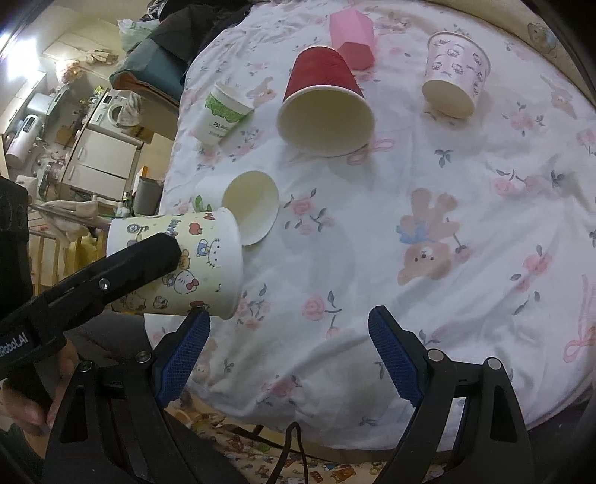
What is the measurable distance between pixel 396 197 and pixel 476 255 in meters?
0.08

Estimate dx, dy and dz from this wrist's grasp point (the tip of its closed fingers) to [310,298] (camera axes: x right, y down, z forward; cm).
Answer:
(1.8, 0.8, 6.8)

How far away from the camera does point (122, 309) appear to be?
91mm

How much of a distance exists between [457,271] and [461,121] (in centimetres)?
14.3

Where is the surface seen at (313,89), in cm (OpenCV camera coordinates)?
(1.9, -11.9, 14.2)

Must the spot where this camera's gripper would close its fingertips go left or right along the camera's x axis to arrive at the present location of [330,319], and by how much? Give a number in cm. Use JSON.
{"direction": "right", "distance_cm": 3.4}

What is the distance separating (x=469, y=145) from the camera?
0.14m

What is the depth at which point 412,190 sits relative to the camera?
6.53 inches

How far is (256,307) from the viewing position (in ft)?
0.72

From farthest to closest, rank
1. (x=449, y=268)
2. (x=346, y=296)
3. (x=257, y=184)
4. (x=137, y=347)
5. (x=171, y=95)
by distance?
(x=171, y=95) → (x=137, y=347) → (x=257, y=184) → (x=346, y=296) → (x=449, y=268)

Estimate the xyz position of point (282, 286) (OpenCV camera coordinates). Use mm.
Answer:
(-6, 36, 214)

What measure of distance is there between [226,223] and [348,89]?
134 mm

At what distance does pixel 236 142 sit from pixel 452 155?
27.5 centimetres

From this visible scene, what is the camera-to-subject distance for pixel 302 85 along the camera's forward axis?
151 millimetres

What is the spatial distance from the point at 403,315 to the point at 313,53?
10.43 inches

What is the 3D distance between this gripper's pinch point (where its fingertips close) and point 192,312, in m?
0.06

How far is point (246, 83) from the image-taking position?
32.0 cm

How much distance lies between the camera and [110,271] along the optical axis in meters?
0.07

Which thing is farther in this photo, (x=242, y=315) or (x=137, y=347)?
(x=137, y=347)

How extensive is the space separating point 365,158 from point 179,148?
331mm

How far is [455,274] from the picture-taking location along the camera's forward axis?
0.13 metres

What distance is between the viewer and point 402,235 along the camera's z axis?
0.538 ft

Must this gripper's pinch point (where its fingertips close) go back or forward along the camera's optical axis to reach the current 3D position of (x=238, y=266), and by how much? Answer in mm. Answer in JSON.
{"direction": "back", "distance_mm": 21}

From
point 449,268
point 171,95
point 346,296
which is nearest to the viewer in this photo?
point 449,268

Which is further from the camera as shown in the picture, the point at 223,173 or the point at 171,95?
the point at 171,95

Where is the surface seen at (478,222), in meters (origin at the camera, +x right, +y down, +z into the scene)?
(0.144, -0.019, 0.130)

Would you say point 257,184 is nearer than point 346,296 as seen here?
No
